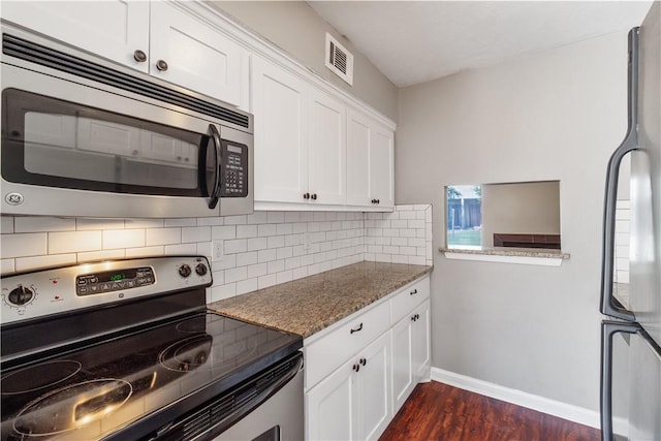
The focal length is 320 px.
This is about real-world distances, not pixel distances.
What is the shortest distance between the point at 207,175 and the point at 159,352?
1.94ft

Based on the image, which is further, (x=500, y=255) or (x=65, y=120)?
(x=500, y=255)

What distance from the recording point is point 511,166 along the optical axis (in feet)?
7.30

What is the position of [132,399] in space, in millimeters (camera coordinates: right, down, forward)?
(-456, 412, 729)

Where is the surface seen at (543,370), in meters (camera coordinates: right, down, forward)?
(1.45, 1.02, 2.15)

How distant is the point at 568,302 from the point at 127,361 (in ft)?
7.96

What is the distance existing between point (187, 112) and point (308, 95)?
79 cm

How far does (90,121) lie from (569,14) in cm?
235

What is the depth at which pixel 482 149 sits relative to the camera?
7.64ft

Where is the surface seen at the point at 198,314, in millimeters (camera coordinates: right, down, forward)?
(-577, 412, 1386)

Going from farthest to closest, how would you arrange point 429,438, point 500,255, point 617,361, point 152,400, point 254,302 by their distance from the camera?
1. point 500,255
2. point 429,438
3. point 254,302
4. point 617,361
5. point 152,400

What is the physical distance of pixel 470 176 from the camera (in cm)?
238

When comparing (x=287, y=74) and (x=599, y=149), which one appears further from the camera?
(x=599, y=149)

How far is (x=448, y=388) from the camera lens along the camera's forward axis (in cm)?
242

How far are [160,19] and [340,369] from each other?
1.48 metres

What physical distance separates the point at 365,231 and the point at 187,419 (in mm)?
2209

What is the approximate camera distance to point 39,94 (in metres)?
0.73

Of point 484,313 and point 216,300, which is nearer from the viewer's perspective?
point 216,300

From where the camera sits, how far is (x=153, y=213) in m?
0.95

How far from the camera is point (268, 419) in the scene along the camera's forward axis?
975mm

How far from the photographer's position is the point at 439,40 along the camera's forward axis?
2.02m

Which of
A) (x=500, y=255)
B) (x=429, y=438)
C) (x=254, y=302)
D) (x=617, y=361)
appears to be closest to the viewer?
(x=617, y=361)

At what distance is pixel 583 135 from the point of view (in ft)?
6.55
